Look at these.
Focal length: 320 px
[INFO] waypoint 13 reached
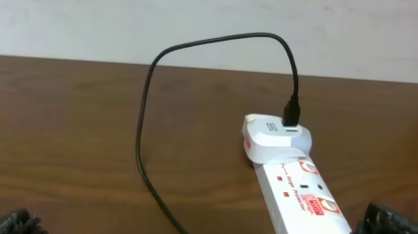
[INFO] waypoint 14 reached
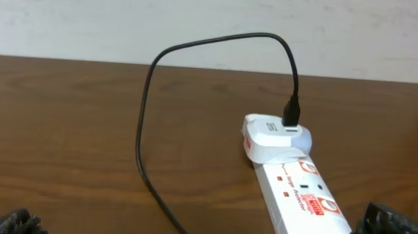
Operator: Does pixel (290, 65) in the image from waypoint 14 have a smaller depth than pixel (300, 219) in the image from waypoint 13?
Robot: no
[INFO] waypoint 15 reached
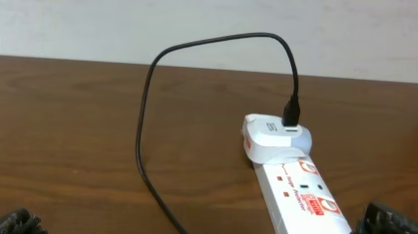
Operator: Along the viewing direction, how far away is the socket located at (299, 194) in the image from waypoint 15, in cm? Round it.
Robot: 31 cm
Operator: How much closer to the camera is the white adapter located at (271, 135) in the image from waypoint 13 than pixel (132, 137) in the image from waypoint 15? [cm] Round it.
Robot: 6 cm
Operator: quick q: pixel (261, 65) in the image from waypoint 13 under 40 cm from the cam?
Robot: no
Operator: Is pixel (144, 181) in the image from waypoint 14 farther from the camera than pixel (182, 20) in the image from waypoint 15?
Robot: no
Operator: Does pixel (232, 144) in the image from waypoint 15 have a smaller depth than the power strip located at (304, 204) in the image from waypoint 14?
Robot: no
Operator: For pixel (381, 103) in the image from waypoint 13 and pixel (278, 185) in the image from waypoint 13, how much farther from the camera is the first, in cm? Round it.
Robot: 24 cm
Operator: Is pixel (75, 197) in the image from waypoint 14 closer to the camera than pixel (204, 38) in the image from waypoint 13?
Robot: yes
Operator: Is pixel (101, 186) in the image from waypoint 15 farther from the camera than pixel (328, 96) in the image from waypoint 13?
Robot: no
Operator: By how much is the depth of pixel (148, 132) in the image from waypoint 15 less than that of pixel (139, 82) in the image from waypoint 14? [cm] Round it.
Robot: 12 cm
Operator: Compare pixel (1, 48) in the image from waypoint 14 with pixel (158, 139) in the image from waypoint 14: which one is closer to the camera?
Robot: pixel (158, 139) in the image from waypoint 14
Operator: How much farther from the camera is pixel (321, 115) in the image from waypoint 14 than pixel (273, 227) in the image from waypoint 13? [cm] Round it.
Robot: 20 cm
